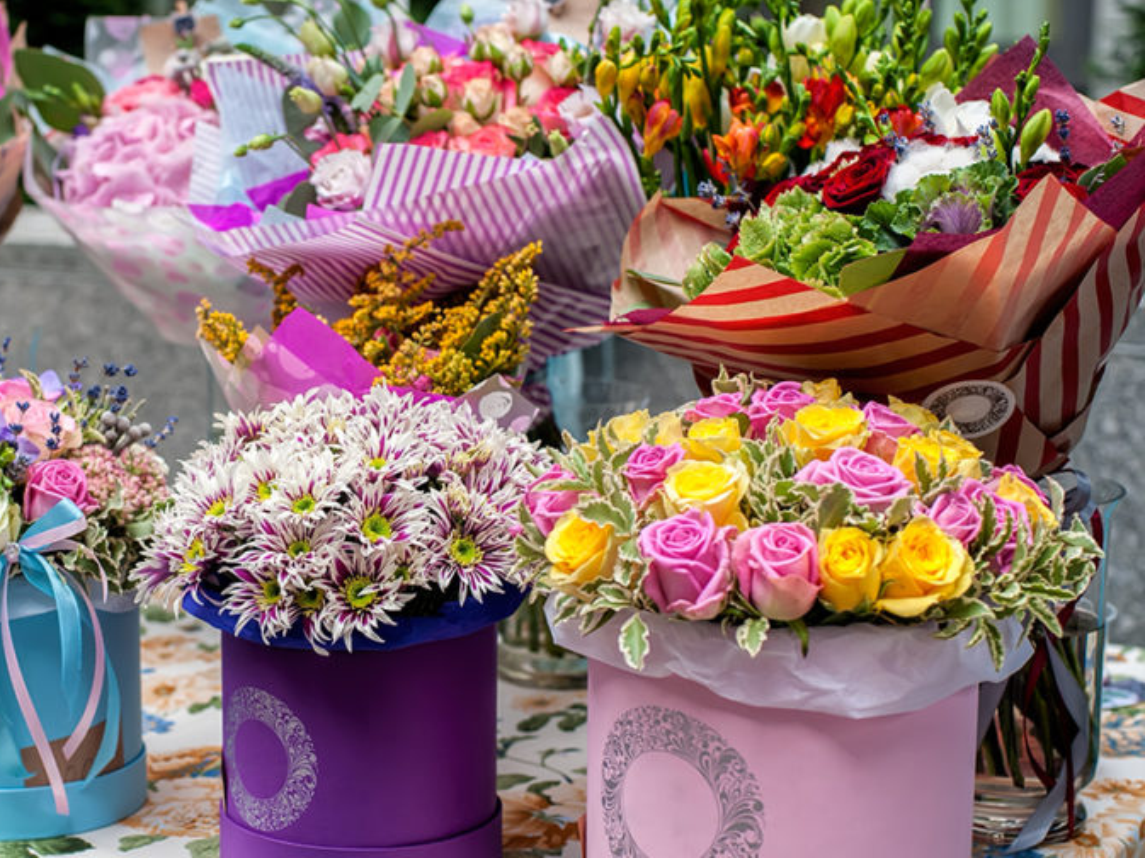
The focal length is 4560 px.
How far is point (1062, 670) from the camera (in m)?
2.70
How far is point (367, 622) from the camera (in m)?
2.60
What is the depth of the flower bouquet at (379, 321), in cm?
272.4
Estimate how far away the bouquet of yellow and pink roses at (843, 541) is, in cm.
248.3
